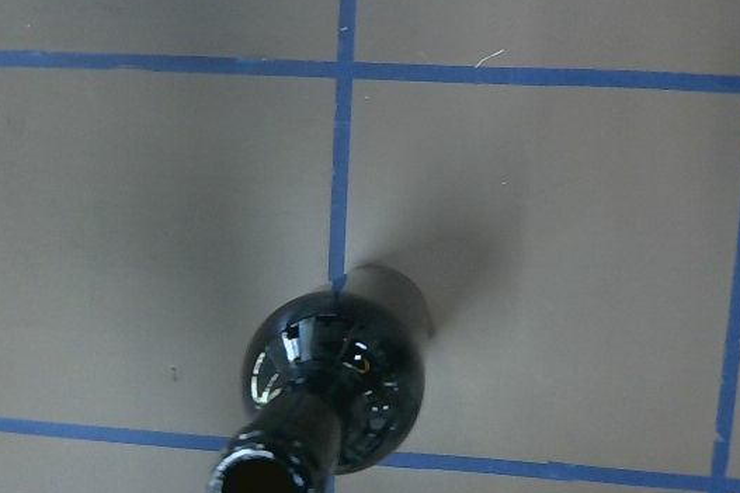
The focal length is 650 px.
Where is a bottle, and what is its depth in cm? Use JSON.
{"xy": [332, 365], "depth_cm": 23.3}
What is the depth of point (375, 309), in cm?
26.0
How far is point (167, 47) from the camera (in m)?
0.394
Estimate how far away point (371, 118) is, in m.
0.389
